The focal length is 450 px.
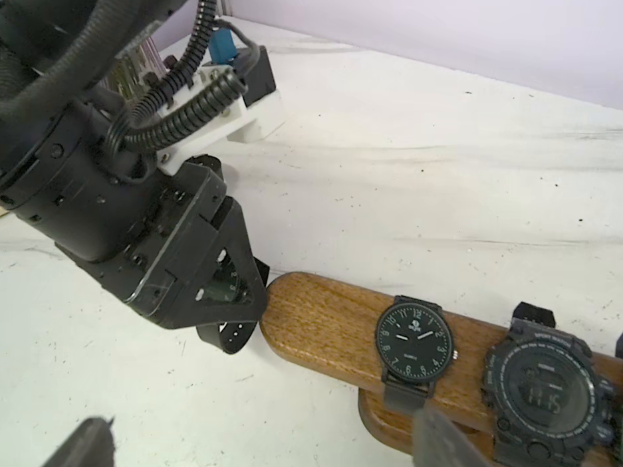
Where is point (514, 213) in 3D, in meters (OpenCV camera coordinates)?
(0.183, -0.020, 0.438)

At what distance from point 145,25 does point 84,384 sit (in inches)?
11.36

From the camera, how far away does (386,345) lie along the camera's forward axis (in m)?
0.253

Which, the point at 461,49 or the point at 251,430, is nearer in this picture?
the point at 251,430

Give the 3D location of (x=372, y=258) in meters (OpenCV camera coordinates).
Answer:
(0.050, 0.018, 0.408)

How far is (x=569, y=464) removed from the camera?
0.221 meters

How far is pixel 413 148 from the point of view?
50.7 centimetres

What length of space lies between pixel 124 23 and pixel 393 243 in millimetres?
326

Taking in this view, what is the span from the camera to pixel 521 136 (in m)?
0.510

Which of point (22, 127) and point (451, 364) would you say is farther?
point (451, 364)

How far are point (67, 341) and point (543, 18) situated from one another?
23.58 inches

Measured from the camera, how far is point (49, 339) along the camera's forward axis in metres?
0.360

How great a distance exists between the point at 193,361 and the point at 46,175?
0.215m

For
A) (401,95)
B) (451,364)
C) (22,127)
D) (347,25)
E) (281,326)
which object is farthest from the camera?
(347,25)

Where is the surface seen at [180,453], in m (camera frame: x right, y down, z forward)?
(-0.089, 0.135, 0.304)

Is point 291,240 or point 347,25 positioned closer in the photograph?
point 291,240

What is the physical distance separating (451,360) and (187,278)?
0.139m

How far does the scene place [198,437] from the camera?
311 mm

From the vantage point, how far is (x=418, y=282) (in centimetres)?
39.0

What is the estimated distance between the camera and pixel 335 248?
41.5cm

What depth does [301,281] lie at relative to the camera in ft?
0.924

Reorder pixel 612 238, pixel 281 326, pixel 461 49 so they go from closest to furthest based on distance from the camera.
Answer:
1. pixel 281 326
2. pixel 612 238
3. pixel 461 49

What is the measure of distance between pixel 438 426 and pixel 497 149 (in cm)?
45.5
